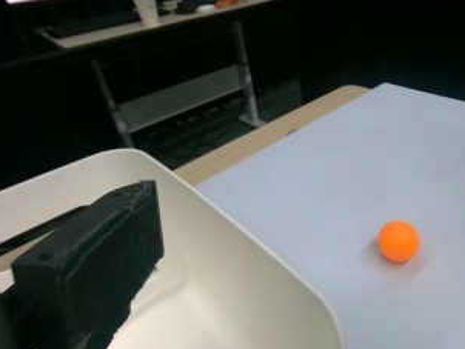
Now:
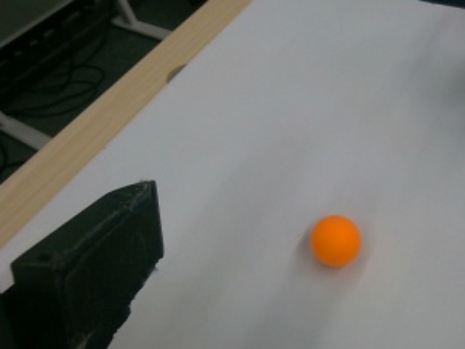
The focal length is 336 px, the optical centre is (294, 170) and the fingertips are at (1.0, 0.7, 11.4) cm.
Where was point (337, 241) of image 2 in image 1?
[399, 239]
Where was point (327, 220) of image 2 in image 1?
[392, 223]
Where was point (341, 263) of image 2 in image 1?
[402, 259]
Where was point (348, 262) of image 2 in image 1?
[408, 259]
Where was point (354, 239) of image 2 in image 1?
[414, 239]
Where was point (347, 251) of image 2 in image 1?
[407, 248]
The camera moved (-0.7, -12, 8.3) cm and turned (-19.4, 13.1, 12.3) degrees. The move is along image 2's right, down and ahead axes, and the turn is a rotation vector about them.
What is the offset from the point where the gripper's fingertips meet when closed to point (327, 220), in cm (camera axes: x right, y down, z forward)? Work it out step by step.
Same point in image 1: (392, 223)
Lens distortion: small
Without the rotation = (392, 223) rotated by (19.4, -13.1, -12.3) degrees = (310, 95)
Shift in y = 95 - 220 = -125 px
Pixels from centre = 95 - 170 = -75 px
Depth = (focal length · move down - pixels from centre · move ahead) / shift = (336 · (-12) - (-75) · 8.3) / (-125) = (-4032 - (-622.5)) / (-125) = -3409.5 / (-125) = 27.3 cm
Right of the camera = (x - centre x) · depth / focal length = (327 - 294) · 27.3 / 336 = 2.7 cm
Down from the camera = (y - centre y) · depth / focal length = (220 - 170) · 27.3 / 336 = 4.1 cm
From the fingertips = (right, down, depth) - fingertips = (2.7, 4.1, 27.3) - (1.0, 0.7, 11.4) = (1.7, 3.4, 15.9) cm
Would closing now pinch that exact spot? no
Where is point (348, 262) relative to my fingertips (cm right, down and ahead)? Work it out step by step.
Same point in image 1: (408, 259)
Lens distortion: small
Without the rotation = (408, 259) rotated by (19.4, -13.1, -12.3) degrees = (329, 126)
Shift in y = 126 - 262 = -136 px
Pixels from centre = 126 - 170 = -44 px
Depth = (focal length · move down - pixels from centre · move ahead) / shift = (336 · (-12) - (-44) · 8.3) / (-136) = (-4032 - (-365.2)) / (-136) = -3666.8 / (-136) = 27.0 cm
Right of the camera = (x - centre x) · depth / focal length = (348 - 294) · 27.0 / 336 = 4.3 cm
Down from the camera = (y - centre y) · depth / focal length = (262 - 170) · 27.0 / 336 = 7.4 cm
From the fingertips = (right, down, depth) - fingertips = (4.3, 7.4, 27.0) - (1.0, 0.7, 11.4) = (3.3, 6.7, 15.6) cm
Would closing now pinch that exact spot? no
